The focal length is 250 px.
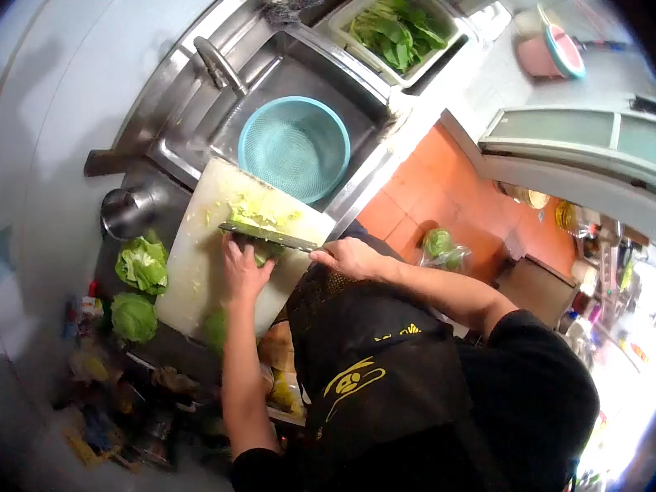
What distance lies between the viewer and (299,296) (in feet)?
2.262

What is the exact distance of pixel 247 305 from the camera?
1.528 feet

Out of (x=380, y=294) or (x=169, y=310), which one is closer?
(x=380, y=294)

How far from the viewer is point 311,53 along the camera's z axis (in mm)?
603

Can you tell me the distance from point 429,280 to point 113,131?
666 mm

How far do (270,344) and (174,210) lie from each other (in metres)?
0.768

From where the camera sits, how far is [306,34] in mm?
455

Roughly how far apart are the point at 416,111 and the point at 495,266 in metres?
1.486

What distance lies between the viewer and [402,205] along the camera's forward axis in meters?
1.334

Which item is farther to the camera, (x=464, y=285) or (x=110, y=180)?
(x=110, y=180)

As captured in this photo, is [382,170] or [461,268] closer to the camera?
[382,170]

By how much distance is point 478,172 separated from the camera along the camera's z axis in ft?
4.290

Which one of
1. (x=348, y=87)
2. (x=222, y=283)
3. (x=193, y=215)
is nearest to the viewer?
(x=193, y=215)

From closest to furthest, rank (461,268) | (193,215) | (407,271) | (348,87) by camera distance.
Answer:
(407,271) → (193,215) → (348,87) → (461,268)

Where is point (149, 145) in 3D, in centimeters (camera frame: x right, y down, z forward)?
(-40.8, -23.5, 43.9)

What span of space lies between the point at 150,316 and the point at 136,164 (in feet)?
1.281

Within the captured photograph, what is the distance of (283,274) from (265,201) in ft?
0.610

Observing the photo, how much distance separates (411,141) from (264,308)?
0.574 m

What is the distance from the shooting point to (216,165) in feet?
1.679

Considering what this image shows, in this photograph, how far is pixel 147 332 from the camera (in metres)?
0.514

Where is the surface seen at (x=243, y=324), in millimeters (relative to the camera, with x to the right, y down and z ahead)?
(-161, 151, 450)

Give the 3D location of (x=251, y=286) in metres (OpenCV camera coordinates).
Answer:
(-0.148, 0.078, 0.472)

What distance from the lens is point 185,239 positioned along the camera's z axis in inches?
21.12
